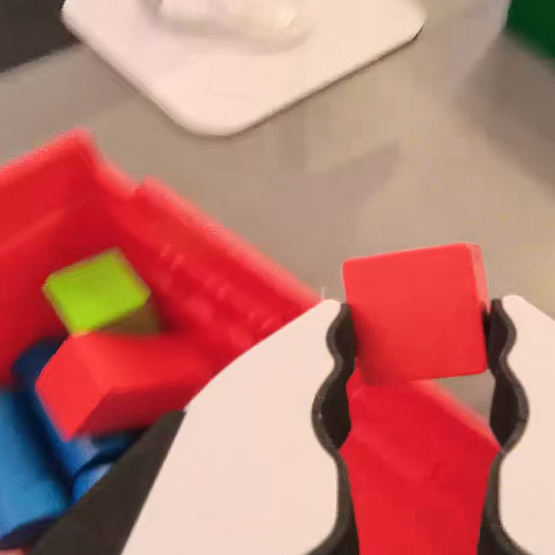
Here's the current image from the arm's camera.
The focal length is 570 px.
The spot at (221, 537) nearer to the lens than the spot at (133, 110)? yes
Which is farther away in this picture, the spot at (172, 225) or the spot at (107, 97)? the spot at (107, 97)
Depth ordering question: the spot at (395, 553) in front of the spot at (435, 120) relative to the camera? yes
